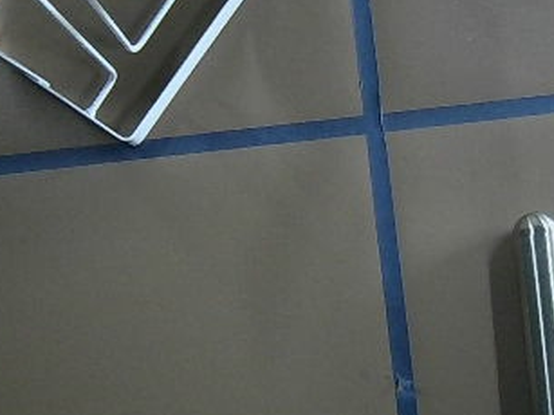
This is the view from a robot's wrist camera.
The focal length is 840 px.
From the camera, how far is the spot at pixel (338, 406), in inches? -> 16.3
how far apart the spot at pixel (172, 181) and the spot at pixel (148, 103)
Give it in inches. -> 1.6
Give an estimate of the distance between the spot at pixel (307, 175) and the spot at pixel (338, 406). Give it in inches. -> 4.6
Estimate the distance from the camera to the spot at pixel (148, 103). Give it in inches. -> 17.3
For the log: distance between the spot at pixel (60, 399) and the spot at pixel (217, 206), in inches? -> 4.8
depth from camera for the spot at pixel (217, 206)
Give it in inches. -> 17.0
What's the distance to the spot at pixel (172, 181) from the camera position, in inches? -> 17.1
